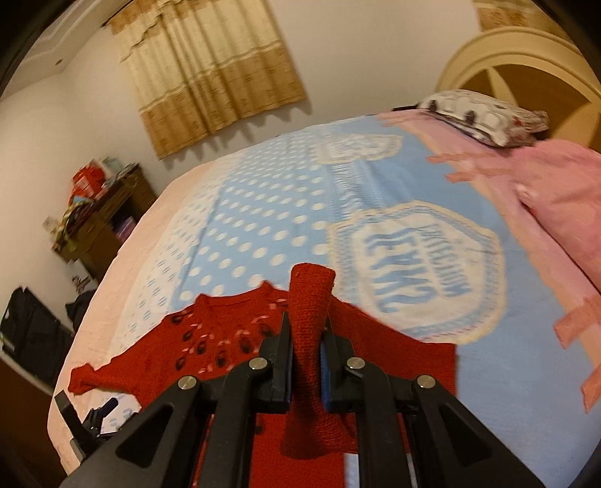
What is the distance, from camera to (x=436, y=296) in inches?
12.17

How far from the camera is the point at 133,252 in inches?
29.29

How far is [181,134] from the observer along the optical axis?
1.713 m

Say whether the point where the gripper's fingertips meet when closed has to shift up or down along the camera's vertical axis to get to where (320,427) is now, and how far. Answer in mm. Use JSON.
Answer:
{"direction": "down", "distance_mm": 35}

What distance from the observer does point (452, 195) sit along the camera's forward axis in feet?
1.457

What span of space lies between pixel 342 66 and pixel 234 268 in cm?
190.8

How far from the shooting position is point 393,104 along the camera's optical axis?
160.8cm

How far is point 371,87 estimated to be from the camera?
4.981 ft

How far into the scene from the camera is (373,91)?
5.056 feet

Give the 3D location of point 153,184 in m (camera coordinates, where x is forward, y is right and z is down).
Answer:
(2.113, -1.675, -0.831)

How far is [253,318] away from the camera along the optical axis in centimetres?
37.9

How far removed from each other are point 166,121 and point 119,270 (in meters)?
1.697

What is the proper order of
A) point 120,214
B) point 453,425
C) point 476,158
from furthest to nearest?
1. point 120,214
2. point 476,158
3. point 453,425

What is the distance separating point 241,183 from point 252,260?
16.99 inches

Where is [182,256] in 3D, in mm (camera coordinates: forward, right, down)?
(595, -343, -8)

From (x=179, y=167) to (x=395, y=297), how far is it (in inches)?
95.10

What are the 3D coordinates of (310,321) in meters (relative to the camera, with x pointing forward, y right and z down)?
(0.099, 0.003, 0.027)

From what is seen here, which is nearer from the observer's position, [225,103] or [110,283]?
[110,283]

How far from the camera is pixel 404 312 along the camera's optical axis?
31.1 cm

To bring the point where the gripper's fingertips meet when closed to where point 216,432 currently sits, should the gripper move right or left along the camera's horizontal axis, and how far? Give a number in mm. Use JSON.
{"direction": "left", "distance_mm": 23}

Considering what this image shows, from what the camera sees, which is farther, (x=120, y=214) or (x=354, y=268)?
(x=120, y=214)

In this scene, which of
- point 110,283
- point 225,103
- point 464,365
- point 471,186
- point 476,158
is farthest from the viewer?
point 225,103

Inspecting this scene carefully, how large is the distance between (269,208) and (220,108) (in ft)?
5.361

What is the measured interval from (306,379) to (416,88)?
2.299m

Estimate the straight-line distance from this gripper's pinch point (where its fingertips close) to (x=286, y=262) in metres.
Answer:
0.324

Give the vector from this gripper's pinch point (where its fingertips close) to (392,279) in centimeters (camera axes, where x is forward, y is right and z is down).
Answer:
(22.7, 14.4, -0.3)

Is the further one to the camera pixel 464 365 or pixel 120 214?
pixel 120 214
